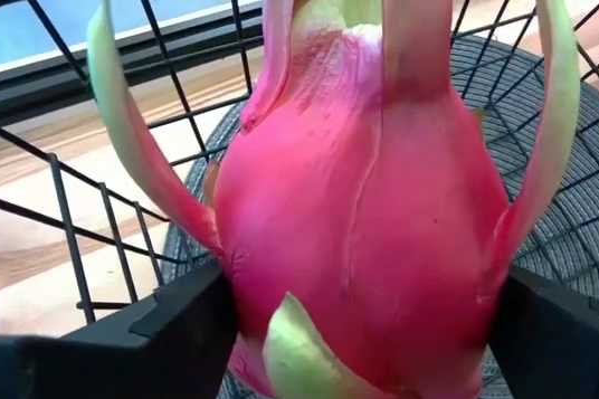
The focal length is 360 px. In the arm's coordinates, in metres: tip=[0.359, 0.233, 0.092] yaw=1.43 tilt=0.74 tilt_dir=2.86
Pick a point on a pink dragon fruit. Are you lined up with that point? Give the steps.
Pink dragon fruit: at (357, 212)
Going straight down, the gripper lands at: (365, 267)
Offset right in the picture ≈ -0.009 m
Offset up in the picture ≈ 0.002 m
Picture right, in the arm's axes = (cos(yaw), sin(yaw)) = (cos(1.43), sin(1.43)) = (0.140, 0.990)
Picture up, in the arm's axes = (-sin(yaw), cos(yaw)) = (-0.990, 0.140)
Move = offset right × picture right + offset up × picture up = -0.009 × (0.140, 0.990) + 0.002 × (-0.990, 0.140) = (-0.003, -0.009) m
Goal = tip + move = (0.359, 0.233) + (-0.003, -0.009) = (0.356, 0.224) m
Length of the move = √((-0.003)² + (-0.009)²) = 0.009 m
Lined up (within 0.02 m)? 0.009 < 0.02, so yes
